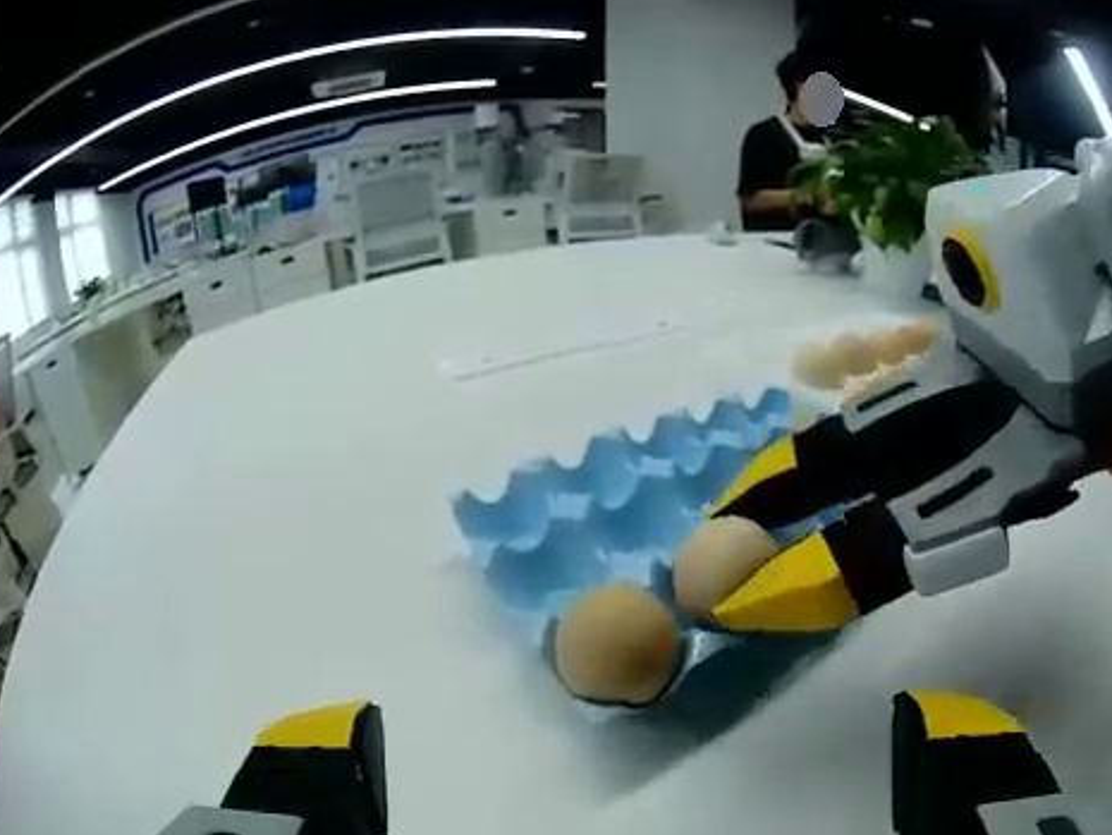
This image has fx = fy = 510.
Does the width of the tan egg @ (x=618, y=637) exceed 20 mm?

yes

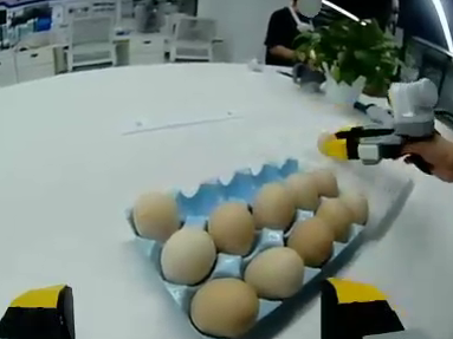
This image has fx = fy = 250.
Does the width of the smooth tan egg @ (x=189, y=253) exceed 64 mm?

no

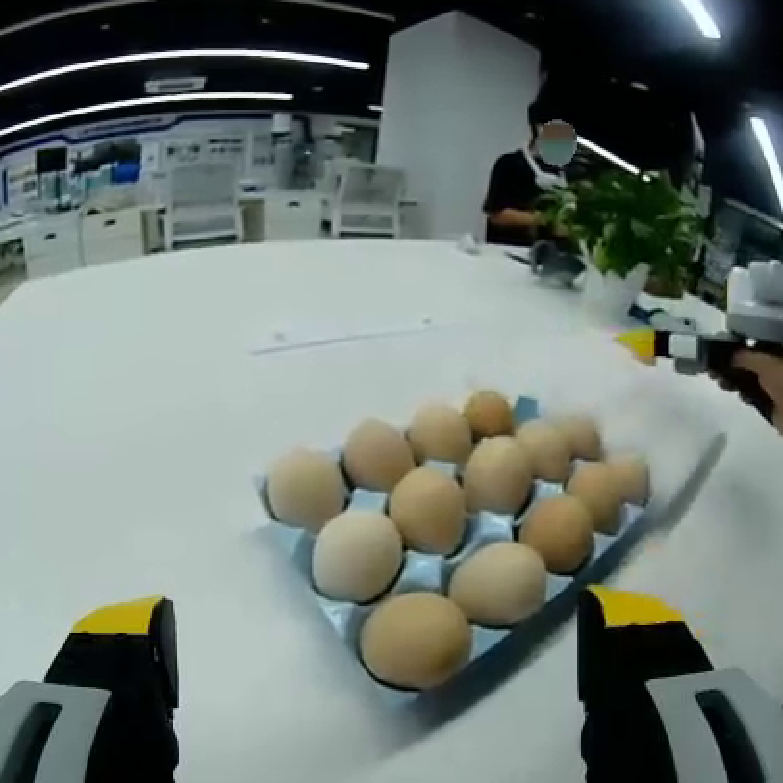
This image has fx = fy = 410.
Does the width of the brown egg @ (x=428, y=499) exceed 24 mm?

yes

